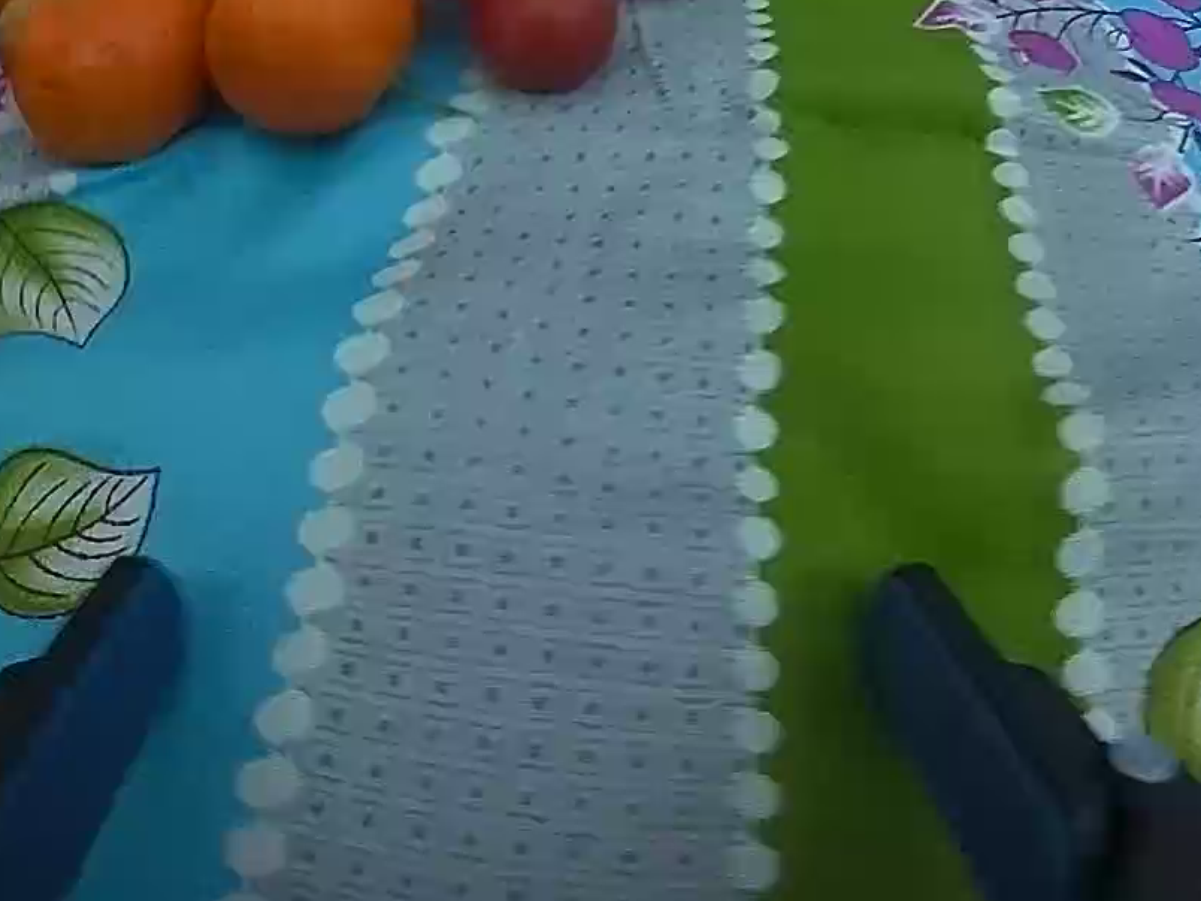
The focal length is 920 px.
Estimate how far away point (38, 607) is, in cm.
11.5
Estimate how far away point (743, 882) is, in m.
0.090
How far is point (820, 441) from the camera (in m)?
0.125
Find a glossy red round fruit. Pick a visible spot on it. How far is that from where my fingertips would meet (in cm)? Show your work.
Where the fingertips would meet: pixel (534, 573), depth ≈ 12.9 cm
Glossy red round fruit: pixel (542, 15), depth ≈ 16.3 cm
Ahead = object depth − fingertip depth = 16.3 − 12.9 = 3.4 cm
Right of the fingertips ≈ 0.2 cm
Down from the fingertips ≈ -9.3 cm
Straight-line distance = √(ahead² + right² + down²) = √(3.4² + 0.2² + (-9.3)²) = 9.9 cm
